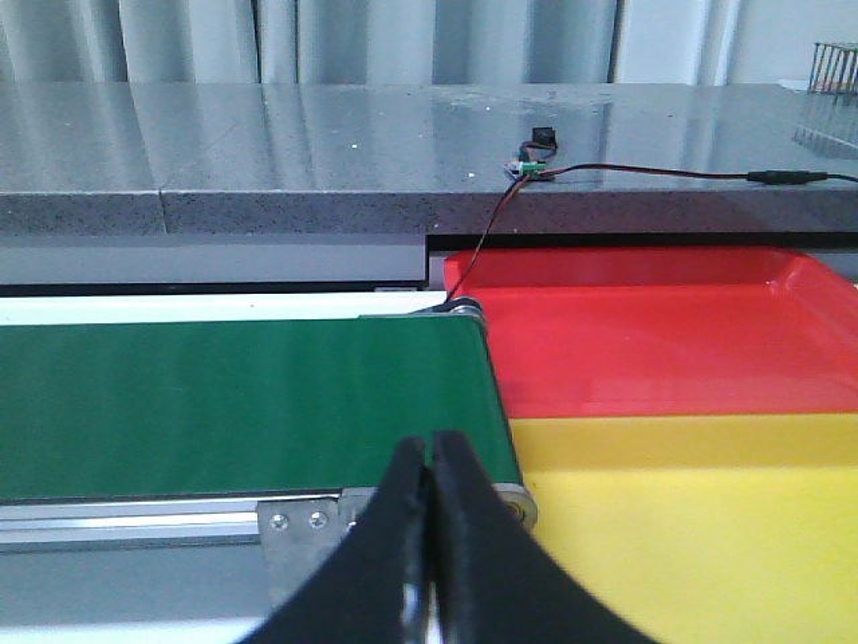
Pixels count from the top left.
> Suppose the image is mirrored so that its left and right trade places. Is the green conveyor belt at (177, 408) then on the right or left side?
Right.
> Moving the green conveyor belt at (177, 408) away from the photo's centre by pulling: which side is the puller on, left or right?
Left.
